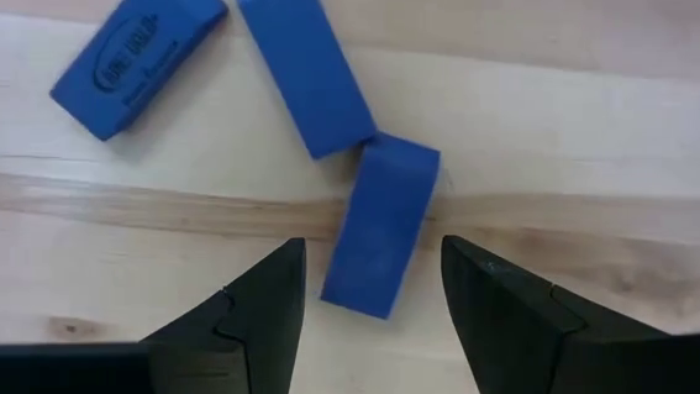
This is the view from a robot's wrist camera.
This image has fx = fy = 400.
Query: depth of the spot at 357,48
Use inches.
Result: 4.2 inches
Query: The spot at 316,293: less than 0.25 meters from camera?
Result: Yes
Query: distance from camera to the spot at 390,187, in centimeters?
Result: 10.9 centimeters
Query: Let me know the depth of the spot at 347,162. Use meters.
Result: 0.115 meters
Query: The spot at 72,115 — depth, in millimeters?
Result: 107 millimeters
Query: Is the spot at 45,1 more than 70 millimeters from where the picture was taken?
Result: Yes
